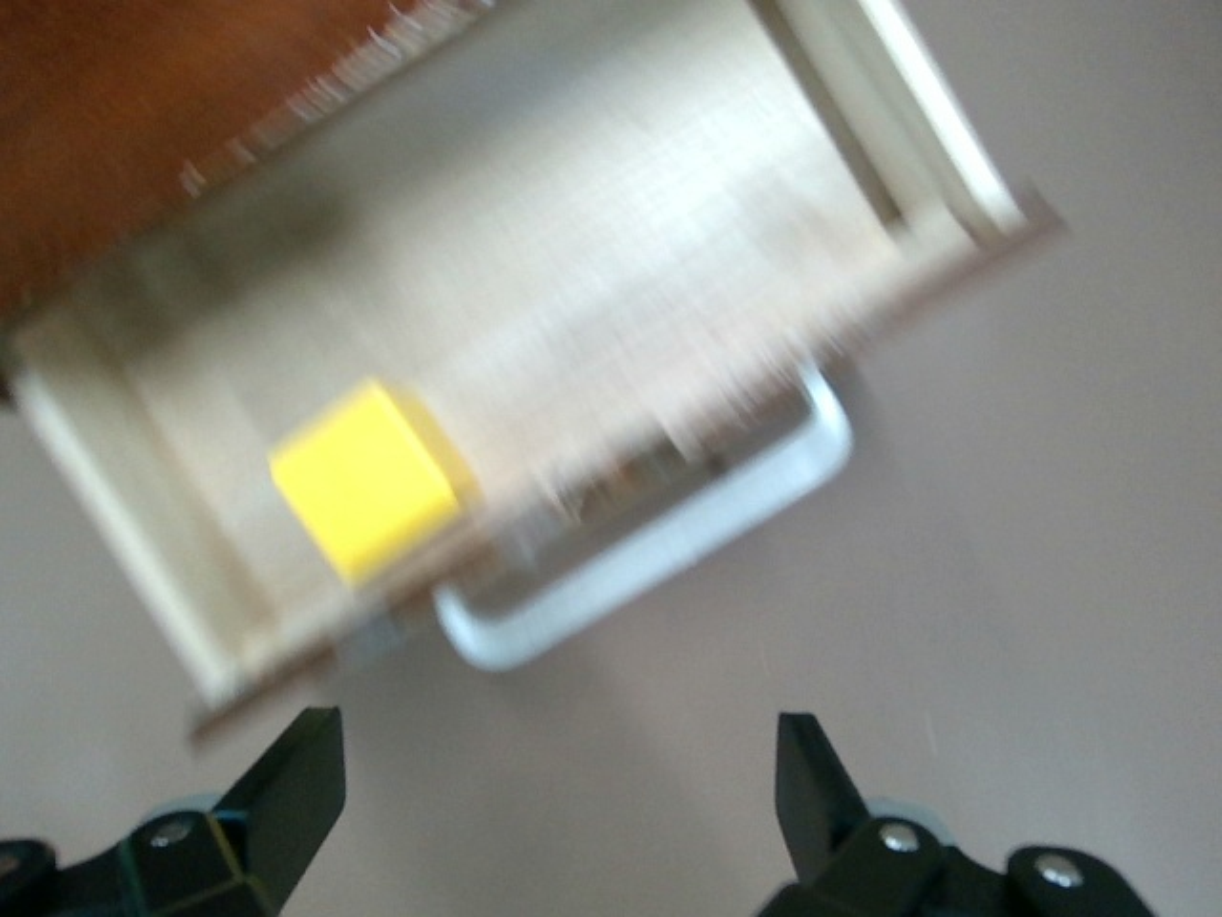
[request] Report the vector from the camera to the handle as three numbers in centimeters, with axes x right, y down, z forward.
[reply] 9.7, -0.1, 37.9
